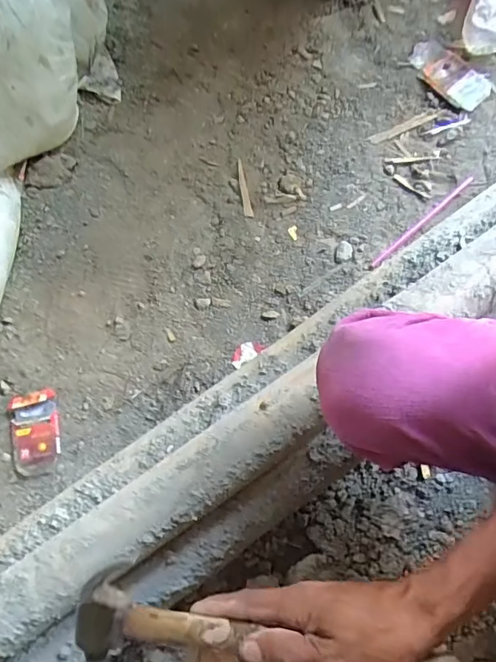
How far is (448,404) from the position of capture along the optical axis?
368mm

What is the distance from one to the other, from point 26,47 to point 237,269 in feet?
1.520

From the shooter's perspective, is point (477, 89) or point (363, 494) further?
point (477, 89)

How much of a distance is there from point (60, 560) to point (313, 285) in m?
0.528

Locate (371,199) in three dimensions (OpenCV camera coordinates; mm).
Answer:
(212, -226, 828)

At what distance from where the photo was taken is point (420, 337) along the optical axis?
1.266 ft

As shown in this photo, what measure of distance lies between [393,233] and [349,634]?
65.4 centimetres

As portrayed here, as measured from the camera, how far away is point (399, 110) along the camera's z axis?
0.870 metres

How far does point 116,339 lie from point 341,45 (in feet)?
2.262

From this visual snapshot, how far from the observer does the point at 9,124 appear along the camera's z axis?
756 mm

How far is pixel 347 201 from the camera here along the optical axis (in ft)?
2.721

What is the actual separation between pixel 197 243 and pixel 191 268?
4.5 centimetres

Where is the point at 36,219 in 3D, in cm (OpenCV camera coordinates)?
(-37.6, -19.8, 85.7)

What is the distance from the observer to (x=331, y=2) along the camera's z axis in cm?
92.2

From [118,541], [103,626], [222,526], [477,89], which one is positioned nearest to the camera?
[103,626]

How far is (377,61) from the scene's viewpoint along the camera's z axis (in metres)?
0.886

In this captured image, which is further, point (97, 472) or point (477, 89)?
point (477, 89)

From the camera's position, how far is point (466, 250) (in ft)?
1.962

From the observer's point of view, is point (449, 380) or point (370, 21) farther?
point (370, 21)

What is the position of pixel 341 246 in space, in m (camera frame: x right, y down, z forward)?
(0.156, -0.142, 0.803)

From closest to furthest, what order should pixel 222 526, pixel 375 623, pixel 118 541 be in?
pixel 375 623, pixel 118 541, pixel 222 526

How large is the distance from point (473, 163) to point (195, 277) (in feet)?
1.690

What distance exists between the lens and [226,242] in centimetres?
82.5
